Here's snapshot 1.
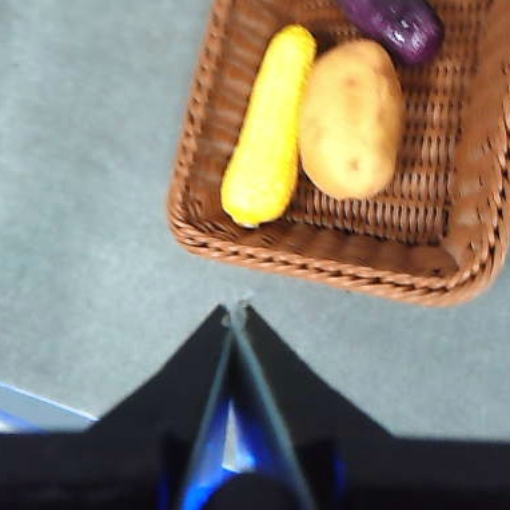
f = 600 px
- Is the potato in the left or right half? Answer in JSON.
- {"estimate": "right"}
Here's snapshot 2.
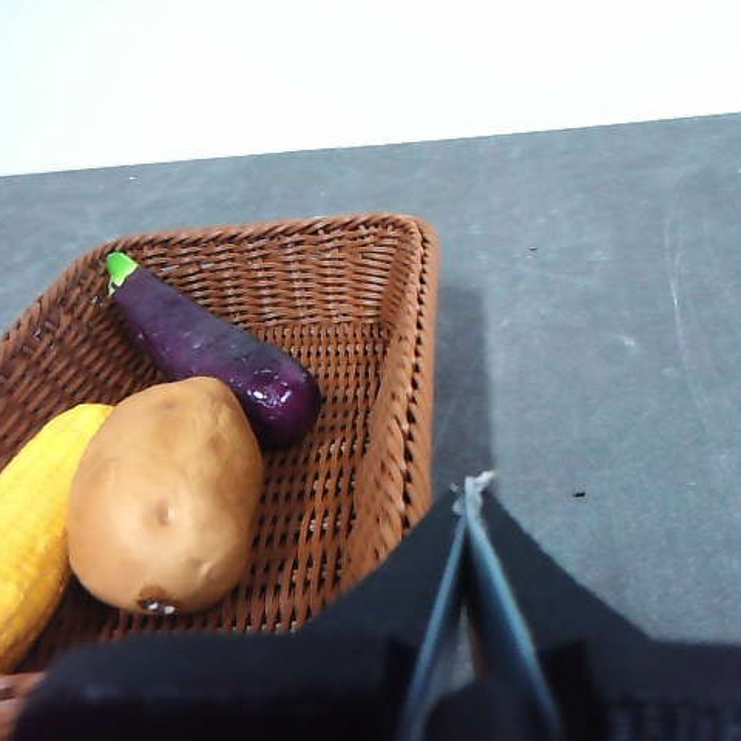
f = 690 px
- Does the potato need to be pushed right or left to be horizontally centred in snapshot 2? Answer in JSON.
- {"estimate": "right"}
